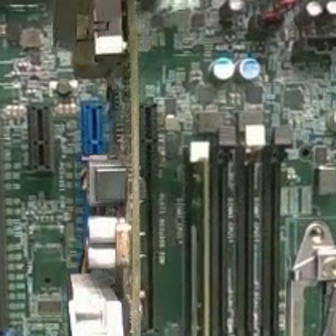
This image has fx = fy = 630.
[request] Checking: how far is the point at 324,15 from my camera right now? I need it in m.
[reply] Depth: 0.252 m.
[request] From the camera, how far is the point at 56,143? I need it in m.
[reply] The camera is 0.248 m from the point at 56,143.
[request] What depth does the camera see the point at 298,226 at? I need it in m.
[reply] Approximately 0.261 m.
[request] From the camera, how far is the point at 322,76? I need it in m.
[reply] Roughly 0.262 m from the viewpoint.
